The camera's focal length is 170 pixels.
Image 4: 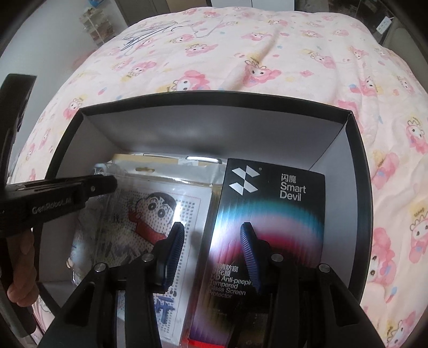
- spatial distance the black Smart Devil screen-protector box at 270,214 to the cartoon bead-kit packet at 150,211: 4 inches
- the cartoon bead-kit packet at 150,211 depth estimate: 6 inches
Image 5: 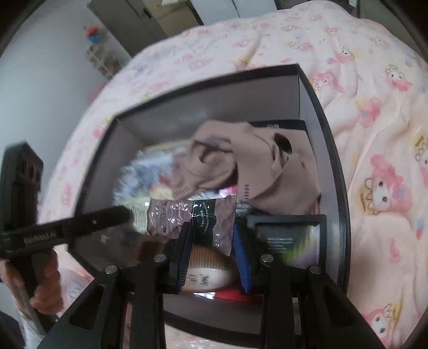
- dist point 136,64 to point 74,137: 25 inches
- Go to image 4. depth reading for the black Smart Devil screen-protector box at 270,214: 5 inches
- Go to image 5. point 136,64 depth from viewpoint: 32 inches
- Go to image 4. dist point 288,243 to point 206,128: 5 inches
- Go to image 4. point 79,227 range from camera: 6 inches
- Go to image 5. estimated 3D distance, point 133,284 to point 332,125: 11 inches
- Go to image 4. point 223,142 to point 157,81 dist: 10 inches
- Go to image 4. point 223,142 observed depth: 6 inches
